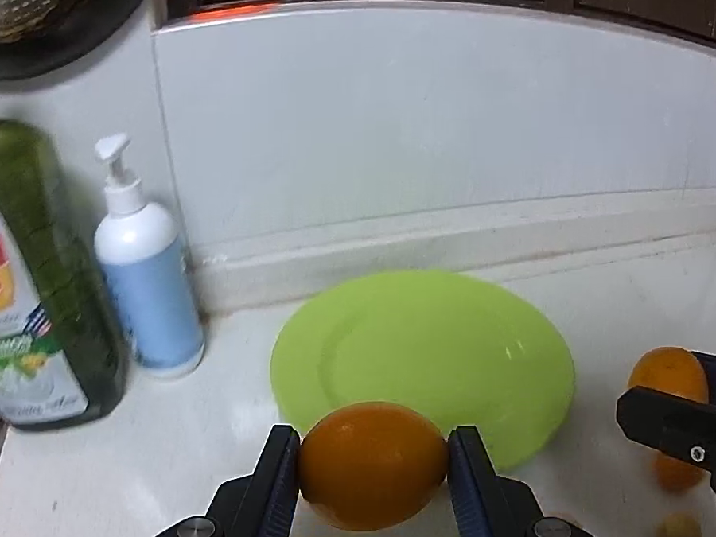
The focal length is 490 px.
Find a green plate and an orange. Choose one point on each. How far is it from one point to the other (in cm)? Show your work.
Green plate: at (451, 346), depth ≈ 38.5 cm
Orange: at (371, 461), depth ≈ 10.8 cm
Offset across the image ≈ 6.3 cm
Depth offset = 38.5 − 10.8 = 27.7 cm
Distance = √(offset across the image² + depth offset²) = √(6.3² + 27.7²) = 28.4 cm
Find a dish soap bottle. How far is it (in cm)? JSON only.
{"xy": [138, 239], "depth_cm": 29.0}
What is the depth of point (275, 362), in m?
0.348
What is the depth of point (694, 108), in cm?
46.2
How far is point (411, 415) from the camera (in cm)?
11.8
